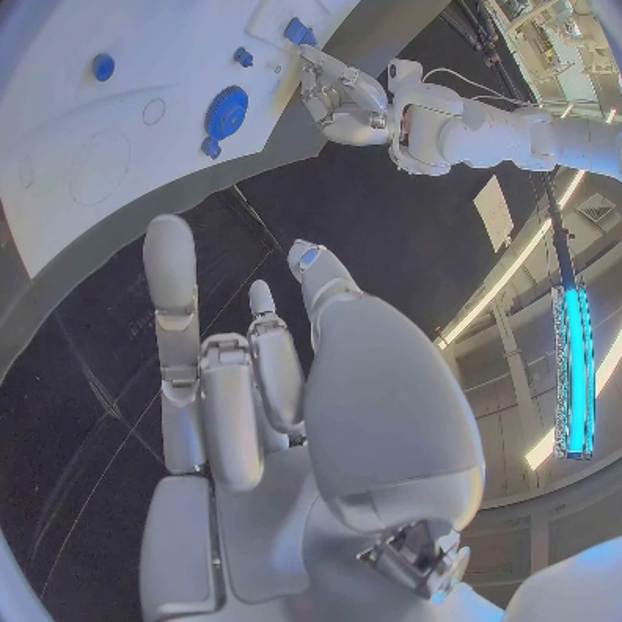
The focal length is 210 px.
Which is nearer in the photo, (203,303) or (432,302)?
(203,303)

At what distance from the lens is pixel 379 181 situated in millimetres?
919

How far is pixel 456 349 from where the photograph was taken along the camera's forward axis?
9.515 feet

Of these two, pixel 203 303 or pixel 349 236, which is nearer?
pixel 203 303

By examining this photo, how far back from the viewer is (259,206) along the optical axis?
999mm

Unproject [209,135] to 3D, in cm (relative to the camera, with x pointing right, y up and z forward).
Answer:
(-12.5, 17.1, 21.1)

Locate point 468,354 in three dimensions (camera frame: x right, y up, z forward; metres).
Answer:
(2.433, -0.528, 2.692)

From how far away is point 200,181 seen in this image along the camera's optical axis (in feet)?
0.94

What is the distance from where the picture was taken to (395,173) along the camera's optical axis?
892 millimetres

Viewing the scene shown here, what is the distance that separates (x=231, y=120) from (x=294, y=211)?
814 mm

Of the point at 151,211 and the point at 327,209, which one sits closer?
the point at 151,211

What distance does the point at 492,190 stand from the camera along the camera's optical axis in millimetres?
843

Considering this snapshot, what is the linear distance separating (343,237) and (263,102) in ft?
2.60

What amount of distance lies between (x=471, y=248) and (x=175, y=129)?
4.264 feet

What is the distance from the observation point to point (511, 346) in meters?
1.75

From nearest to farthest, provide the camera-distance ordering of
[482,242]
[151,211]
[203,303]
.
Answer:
[151,211] < [203,303] < [482,242]

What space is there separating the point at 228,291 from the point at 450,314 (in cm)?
116.2

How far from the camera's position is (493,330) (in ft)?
8.02

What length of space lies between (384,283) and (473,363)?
2614mm

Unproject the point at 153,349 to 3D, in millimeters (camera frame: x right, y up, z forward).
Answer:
(-522, -98, 587)

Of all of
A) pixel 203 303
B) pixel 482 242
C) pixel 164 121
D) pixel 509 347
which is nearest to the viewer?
pixel 164 121

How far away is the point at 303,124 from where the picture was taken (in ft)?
1.45

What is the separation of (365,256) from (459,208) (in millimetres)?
567
